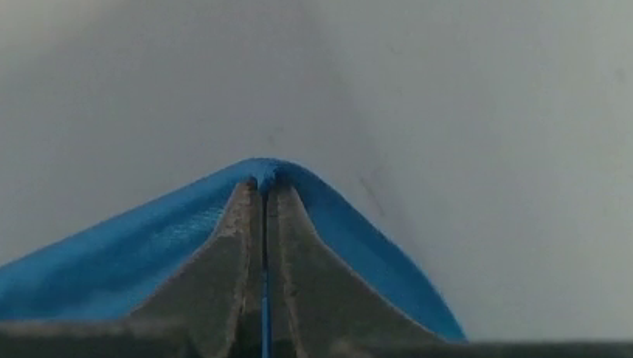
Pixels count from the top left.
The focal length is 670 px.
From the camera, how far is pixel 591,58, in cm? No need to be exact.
33 centimetres
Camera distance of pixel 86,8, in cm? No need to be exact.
46 centimetres
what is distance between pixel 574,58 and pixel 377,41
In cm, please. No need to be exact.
10 centimetres
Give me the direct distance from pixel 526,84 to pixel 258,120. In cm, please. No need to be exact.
15 centimetres
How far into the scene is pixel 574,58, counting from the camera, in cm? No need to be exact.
33 centimetres
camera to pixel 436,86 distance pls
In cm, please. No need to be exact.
36 centimetres
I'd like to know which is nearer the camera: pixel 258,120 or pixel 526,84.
pixel 526,84
